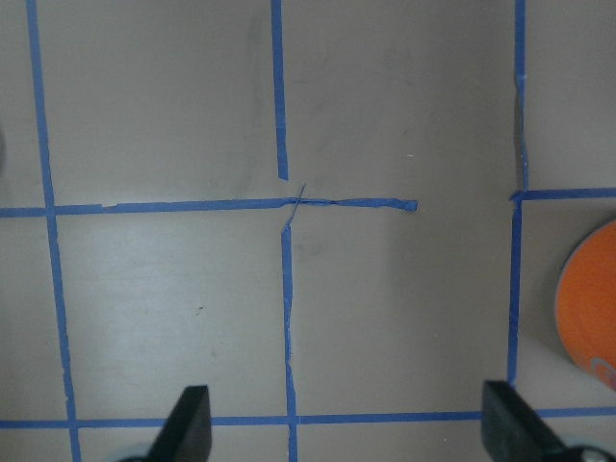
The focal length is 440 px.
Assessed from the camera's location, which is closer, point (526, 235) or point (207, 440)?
point (207, 440)

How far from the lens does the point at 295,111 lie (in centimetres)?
44.7

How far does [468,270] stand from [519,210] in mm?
81

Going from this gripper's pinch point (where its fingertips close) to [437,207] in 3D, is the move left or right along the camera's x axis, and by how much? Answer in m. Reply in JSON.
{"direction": "right", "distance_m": 0.117}

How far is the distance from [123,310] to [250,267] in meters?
0.146

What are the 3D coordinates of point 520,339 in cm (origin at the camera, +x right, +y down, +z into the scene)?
(22.2, 12.0, 47.8)

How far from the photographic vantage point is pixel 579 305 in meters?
0.420

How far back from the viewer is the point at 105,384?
0.491 m

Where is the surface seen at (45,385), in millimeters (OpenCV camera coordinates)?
(-298, 175, 492)

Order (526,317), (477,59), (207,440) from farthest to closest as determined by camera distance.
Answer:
(526,317), (477,59), (207,440)

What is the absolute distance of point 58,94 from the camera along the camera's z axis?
0.446 metres

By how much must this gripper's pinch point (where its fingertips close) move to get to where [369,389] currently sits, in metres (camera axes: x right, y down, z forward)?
(0.050, 0.117, 0.328)

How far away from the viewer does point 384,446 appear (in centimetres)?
49.7

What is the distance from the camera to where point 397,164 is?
45.3cm

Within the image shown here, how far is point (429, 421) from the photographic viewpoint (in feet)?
1.615

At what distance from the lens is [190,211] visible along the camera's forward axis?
0.462 m

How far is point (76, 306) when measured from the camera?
478 mm

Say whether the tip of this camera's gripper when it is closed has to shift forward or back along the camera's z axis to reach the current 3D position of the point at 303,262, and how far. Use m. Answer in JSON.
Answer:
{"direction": "forward", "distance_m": 0.309}

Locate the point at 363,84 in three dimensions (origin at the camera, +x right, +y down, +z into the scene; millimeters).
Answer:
(49, -143, 442)

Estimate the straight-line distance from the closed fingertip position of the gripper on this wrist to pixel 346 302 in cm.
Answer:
31.6

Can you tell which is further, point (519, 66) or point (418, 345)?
point (418, 345)

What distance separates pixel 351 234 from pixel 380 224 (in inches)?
1.24

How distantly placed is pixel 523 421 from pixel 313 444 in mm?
429

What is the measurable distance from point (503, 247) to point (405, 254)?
0.102 metres

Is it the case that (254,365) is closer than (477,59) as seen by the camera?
No

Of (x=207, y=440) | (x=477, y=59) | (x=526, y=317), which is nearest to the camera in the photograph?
(x=207, y=440)

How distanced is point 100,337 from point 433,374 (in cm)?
36.5
